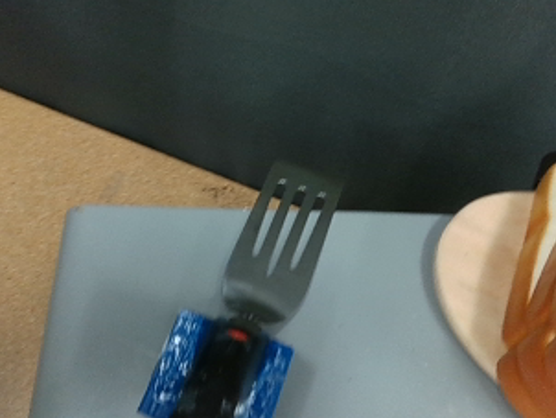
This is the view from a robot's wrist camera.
- Tell me the distance from the viewpoint to the spot at [56, 376]. Answer in a sentence.
- The camera's distance to the spot at [56, 376] comes out to 25.7 cm.
- Range to the spot at [420, 150]? Answer in a sentence.
- Looking through the camera, the spot at [420, 150] is about 46.2 cm away.
- Between the spot at [243, 293] and the spot at [8, 8], which is nearer the lens? Answer in a sentence.
- Of the spot at [8, 8] and the spot at [243, 293], the one in front from the camera's view is the spot at [243, 293].
- Give me the range from the camera to the spot at [262, 50]. Answer in a sentence.
- In this image, the depth of the spot at [262, 50] is roughly 44.0 cm.
- How far does the camera sit from the spot at [15, 312]? Answer in a sentence.
- The spot at [15, 312] appears at a camera distance of 51.3 cm.
- How far off is the spot at [304, 326] from whoever took this picture? Answer in a sentence.
- The estimated depth of the spot at [304, 326] from the camera is 27.6 cm.
- How long would a straight line from the spot at [243, 293] to the spot at [56, 376] be? Answer in a sentence.
- The distance of the spot at [243, 293] from the spot at [56, 376] is about 9.1 cm.
